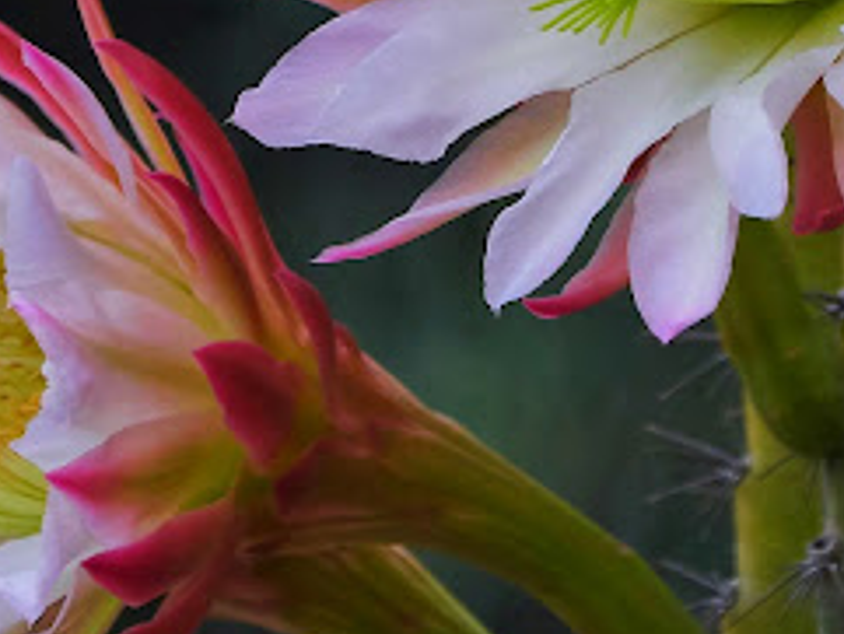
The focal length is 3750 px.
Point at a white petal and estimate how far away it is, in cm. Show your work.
Pixel: (439, 64)
Opposite edges: (236, 113), (705, 8)
Span in the image = sqrt((705 - 236)**2 + (113 - 8)**2) = 481 px
True span ~ 6.5 cm
Depth = focal length * true span / span in the image = 3750 * 6.5 / 481 = 50.7 cm
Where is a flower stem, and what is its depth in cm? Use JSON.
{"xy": [590, 600], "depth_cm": 54.7}
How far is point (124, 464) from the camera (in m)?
0.486
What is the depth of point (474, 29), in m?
0.513
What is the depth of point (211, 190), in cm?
50.9
